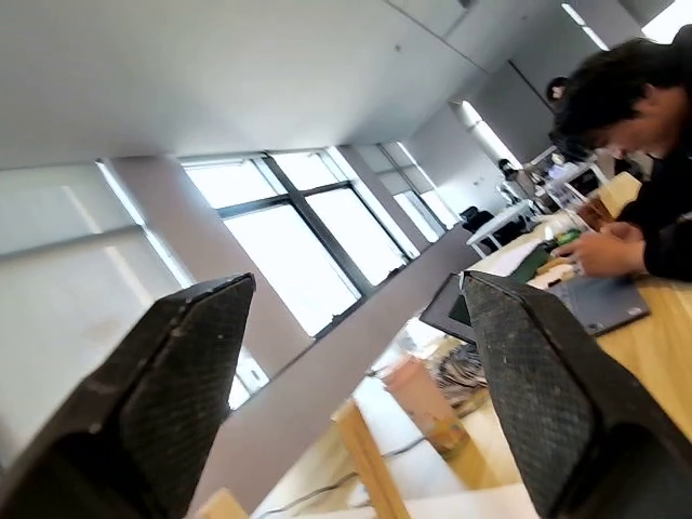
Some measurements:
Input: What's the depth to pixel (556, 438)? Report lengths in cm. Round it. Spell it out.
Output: Six centimetres
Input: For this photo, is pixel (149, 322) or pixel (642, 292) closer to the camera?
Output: Pixel (149, 322)
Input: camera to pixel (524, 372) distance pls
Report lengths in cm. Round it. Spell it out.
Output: Seven centimetres
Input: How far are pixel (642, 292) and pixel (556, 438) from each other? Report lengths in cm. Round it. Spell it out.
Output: Seventy-one centimetres
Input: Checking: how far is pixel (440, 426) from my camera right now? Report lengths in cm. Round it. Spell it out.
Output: Fifty-six centimetres
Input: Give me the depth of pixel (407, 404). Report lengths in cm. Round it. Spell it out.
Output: Fifty-six centimetres
